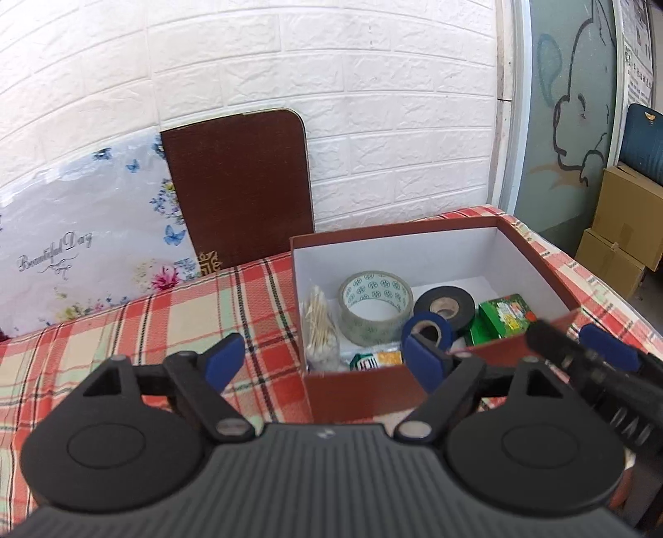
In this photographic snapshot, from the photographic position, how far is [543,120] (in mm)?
598

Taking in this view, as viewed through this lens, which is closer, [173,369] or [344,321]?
[173,369]

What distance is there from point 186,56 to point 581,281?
0.688m

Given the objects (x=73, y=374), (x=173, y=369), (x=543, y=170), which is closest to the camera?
(x=173, y=369)

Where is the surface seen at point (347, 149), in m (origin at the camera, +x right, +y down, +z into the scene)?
(0.041, -0.195, 0.490)

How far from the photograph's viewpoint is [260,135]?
1.334 feet

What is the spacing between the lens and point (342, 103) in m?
0.443

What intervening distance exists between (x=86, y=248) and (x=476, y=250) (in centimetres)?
56.8

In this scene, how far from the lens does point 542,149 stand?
647mm

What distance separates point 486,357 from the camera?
0.222 meters

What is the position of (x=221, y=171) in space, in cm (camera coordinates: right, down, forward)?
(-14.5, -13.6, 41.0)

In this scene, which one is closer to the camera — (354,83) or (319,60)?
(319,60)

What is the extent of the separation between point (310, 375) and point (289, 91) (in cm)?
39.2

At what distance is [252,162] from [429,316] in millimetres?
315

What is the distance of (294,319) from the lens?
1.256ft

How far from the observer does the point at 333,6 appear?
348 millimetres

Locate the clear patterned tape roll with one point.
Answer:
(375, 307)

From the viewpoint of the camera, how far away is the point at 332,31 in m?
0.372

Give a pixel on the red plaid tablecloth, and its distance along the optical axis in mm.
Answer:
(165, 323), 383 mm
